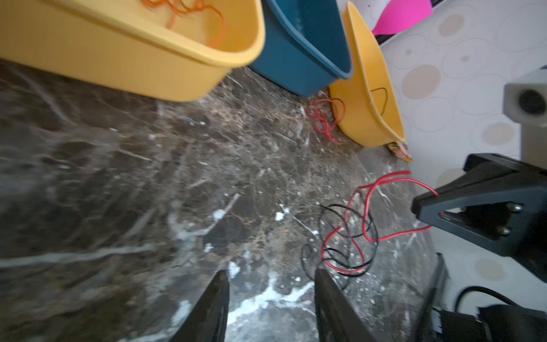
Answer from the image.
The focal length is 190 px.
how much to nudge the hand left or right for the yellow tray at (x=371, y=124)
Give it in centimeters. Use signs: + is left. -15.7
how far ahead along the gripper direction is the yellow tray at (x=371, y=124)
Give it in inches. 9.0
